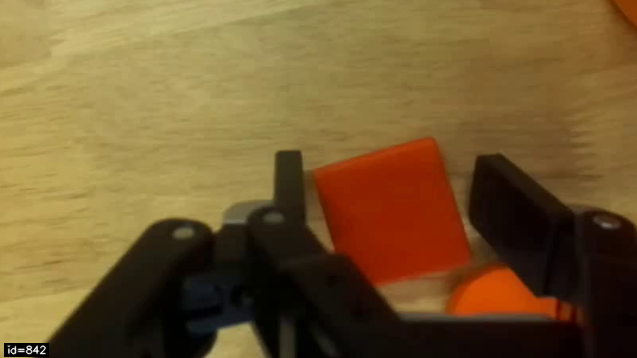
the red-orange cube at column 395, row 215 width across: 0.03 m
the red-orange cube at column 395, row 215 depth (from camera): 0.14 m
